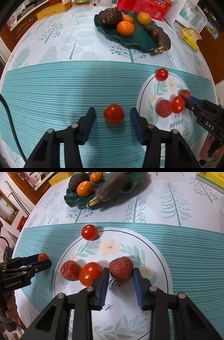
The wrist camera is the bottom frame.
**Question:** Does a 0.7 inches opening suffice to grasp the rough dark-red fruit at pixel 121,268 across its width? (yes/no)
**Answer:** No.

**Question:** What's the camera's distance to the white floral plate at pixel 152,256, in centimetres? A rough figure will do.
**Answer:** It's 13 centimetres away.

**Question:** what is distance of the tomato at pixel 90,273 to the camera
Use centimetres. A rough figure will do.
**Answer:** The camera is 12 centimetres from the tomato at pixel 90,273.

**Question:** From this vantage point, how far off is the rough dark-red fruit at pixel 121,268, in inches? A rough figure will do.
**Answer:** Depth: 4 inches.

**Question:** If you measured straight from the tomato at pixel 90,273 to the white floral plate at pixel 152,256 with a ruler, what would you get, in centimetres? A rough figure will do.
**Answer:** Approximately 9 centimetres.

